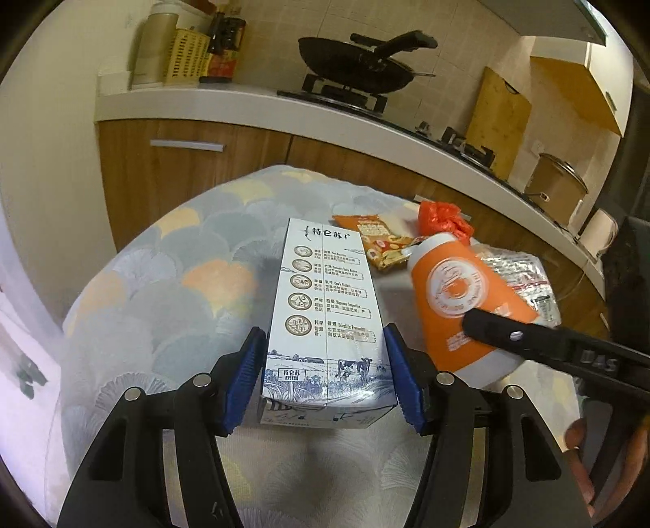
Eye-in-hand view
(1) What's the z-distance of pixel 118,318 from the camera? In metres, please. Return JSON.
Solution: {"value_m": 0.120}
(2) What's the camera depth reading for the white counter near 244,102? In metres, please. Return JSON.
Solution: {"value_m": 0.290}
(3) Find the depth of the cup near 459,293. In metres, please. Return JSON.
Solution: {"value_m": 0.144}
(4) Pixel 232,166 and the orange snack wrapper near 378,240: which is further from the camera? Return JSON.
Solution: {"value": "pixel 232,166"}
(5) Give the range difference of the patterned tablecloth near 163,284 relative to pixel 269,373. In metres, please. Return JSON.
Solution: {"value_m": 0.064}
